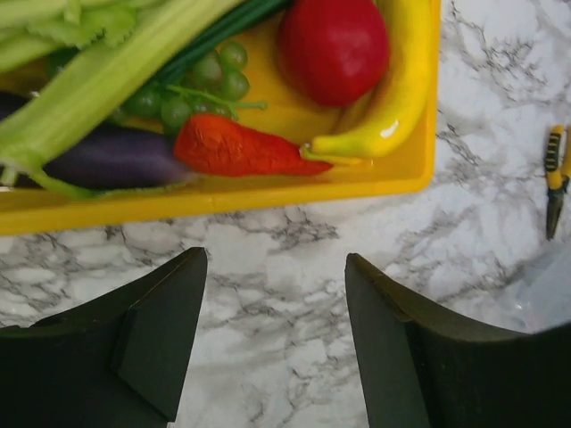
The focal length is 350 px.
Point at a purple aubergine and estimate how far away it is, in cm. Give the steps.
Position in the image: (116, 156)
Endpoints: (118, 126), (118, 188)
Size in the image = 188 − 126 = 62 px
Real size ≈ 3.6 cm
Depth = focal length × real size / size in the image = 350 × 3.6 / 62 = 20.3 cm
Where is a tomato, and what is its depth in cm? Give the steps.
Position in the image: (334, 48)
Endpoints: (278, 53), (389, 53)
Size in the image = 389 − 278 = 111 px
Real size ≈ 7.3 cm
Depth = focal length × real size / size in the image = 350 × 7.3 / 111 = 23.0 cm
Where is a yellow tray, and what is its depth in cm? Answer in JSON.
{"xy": [28, 211], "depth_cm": 16.4}
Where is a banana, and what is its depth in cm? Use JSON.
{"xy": [397, 104], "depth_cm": 24.3}
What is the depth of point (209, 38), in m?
0.199
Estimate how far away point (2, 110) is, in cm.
16.8
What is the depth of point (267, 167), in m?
0.230
